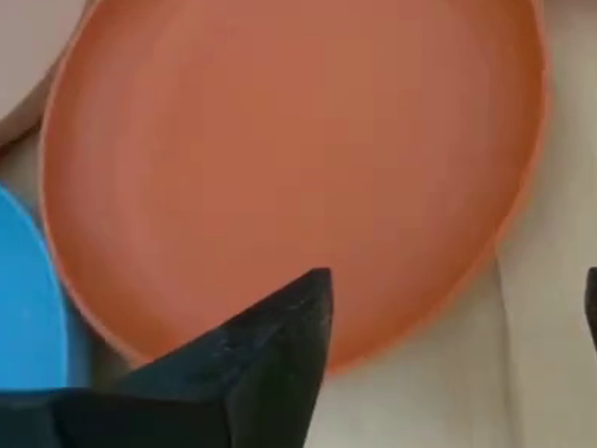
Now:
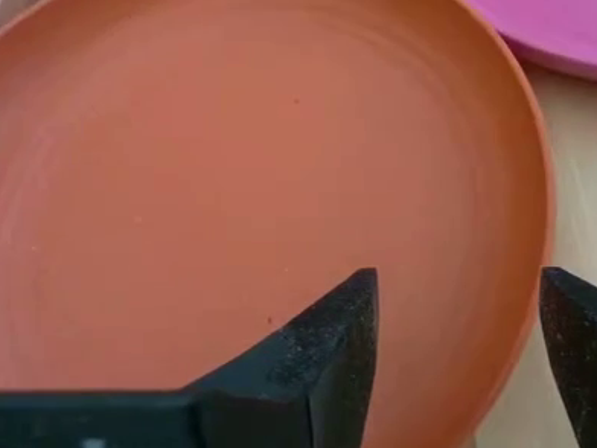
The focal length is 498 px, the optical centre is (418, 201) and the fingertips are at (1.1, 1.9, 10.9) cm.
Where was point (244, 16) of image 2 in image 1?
out of view
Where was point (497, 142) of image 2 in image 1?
[515, 38]
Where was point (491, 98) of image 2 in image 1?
out of view
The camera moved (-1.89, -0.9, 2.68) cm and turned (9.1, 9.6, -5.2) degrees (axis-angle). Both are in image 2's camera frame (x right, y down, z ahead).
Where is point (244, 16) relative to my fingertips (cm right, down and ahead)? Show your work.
Same point in image 1: out of view, so can't triangulate
Estimated depth ≈ 19.9 cm
Right of the camera = (x − centre x) × depth ÷ focal length = (244 − 418) × 19.9 ÷ 498 = -7.0 cm
Down from the camera = (y − centre y) × depth ÷ focal length = (16 − 201) × 19.9 ÷ 498 = -7.4 cm
From the fingertips = (right, down, depth) − fingertips = (-7.0, -7.4, 19.9) − (1.1, 1.9, 10.9) = (-8.1, -9.3, 9.0) cm
Between the fingers? no
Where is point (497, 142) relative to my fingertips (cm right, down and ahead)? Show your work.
Same point in image 1: (515, 38)
Lens distortion: small
Without the rotation = (515, 38) rotated by (-9.1, -9.6, 5.2) degrees = (438, 129)
Parallax in x = 438 − 497 = -59 px
Pixels from centre = 438 − 418 = 20 px
Depth = (focal length × move right − pixels from centre × move ahead) ÷ parallax = (498 × (-1.89) − 20 × 2.68) ÷ (-59) = (-941.22 − 53.6) ÷ (-59) = -994.82 ÷ (-59) = 16.9 cm
Right of the camera = (x − centre x) × depth ÷ focal length = (497 − 418) × 16.9 ÷ 498 = 2.7 cm
Down from the camera = (y − centre y) × depth ÷ focal length = (142 − 201) × 16.9 ÷ 498 = -2.0 cm
From the fingertips = (right, down, depth) − fingertips = (2.7, -2.0, 16.9) − (1.1, 1.9, 10.9) = (1.6, -3.9, 6.0) cm
Between the fingers? no
